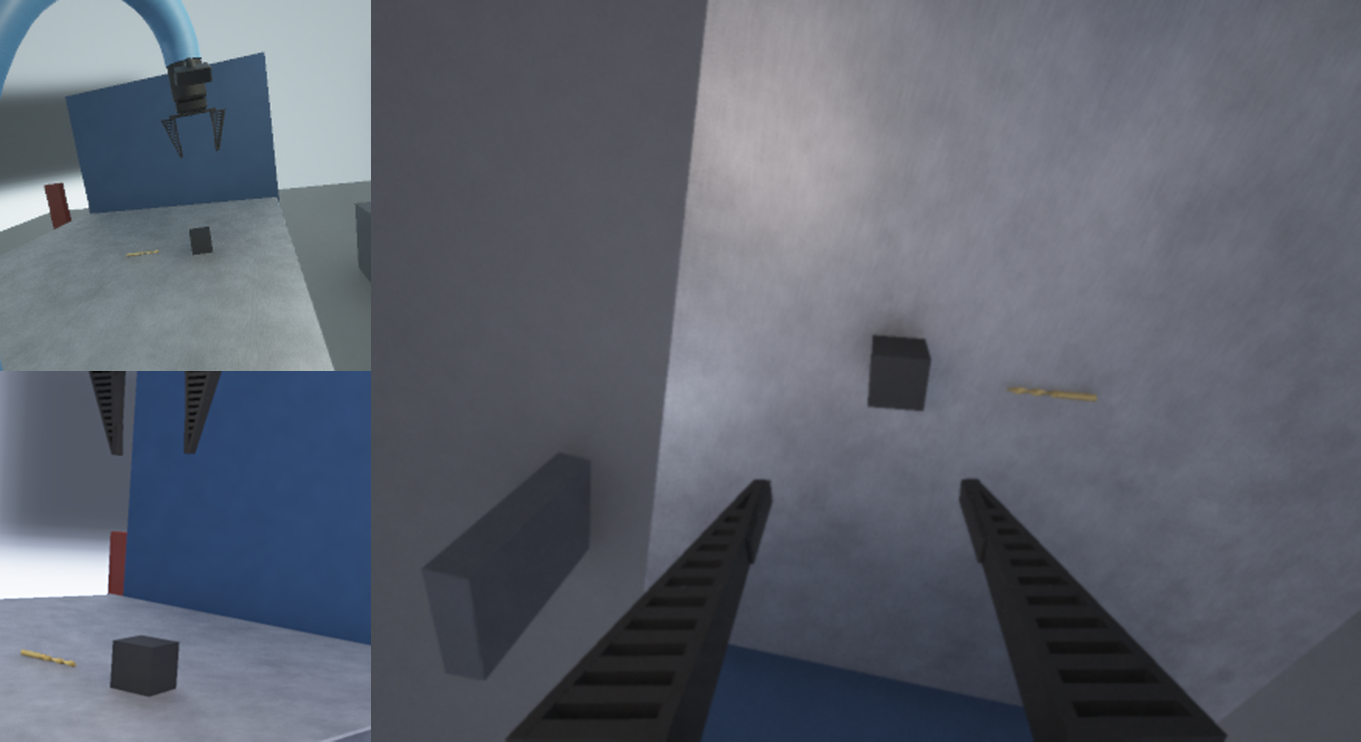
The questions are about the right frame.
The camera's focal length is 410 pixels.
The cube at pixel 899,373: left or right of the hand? right
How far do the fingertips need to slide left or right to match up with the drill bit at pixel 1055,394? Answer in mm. 175 mm right
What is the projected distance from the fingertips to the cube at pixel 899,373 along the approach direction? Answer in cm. ~17.7 cm
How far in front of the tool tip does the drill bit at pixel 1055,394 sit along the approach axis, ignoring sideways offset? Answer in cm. ~21.5 cm
